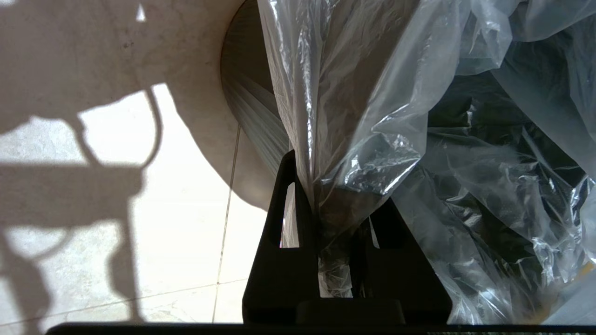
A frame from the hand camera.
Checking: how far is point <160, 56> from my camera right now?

32.0 cm

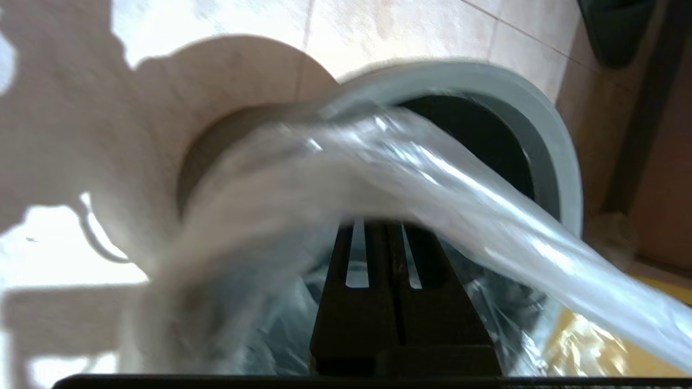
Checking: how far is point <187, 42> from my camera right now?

34.7 cm

